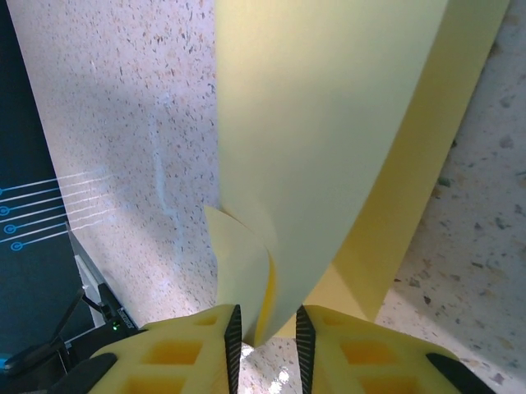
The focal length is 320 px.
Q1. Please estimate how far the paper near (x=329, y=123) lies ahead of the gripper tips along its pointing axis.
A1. 3.0 centimeters in the pointing direction.

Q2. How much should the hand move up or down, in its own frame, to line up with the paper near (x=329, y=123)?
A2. Go 5.0 centimeters up.

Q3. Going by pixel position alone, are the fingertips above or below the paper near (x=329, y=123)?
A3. In the image, the fingertips are below the paper near (x=329, y=123).

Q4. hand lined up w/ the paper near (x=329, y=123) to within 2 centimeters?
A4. no

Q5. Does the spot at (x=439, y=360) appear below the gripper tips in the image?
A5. Yes.

